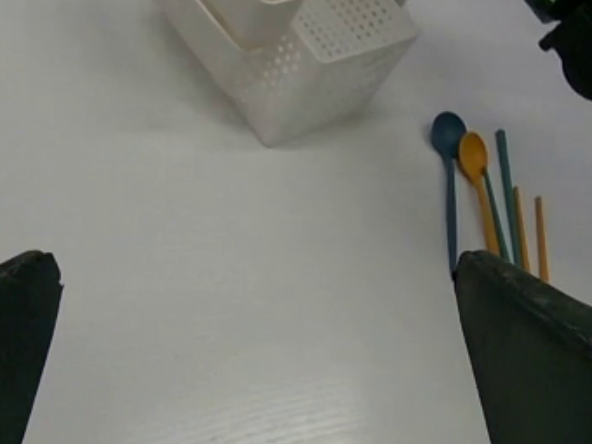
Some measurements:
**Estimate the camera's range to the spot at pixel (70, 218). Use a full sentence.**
The spot at pixel (70, 218) appears at a camera distance of 17.1in.

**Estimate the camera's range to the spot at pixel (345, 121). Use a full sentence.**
The spot at pixel (345, 121) appears at a camera distance of 23.5in.

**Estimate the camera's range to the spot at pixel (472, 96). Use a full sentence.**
The spot at pixel (472, 96) appears at a camera distance of 27.5in.

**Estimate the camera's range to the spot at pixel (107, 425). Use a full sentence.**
The spot at pixel (107, 425) appears at a camera distance of 14.9in.

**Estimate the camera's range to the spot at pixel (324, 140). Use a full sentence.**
The spot at pixel (324, 140) appears at a camera distance of 22.6in.

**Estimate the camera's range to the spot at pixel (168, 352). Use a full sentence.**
The spot at pixel (168, 352) appears at a camera distance of 16.4in.

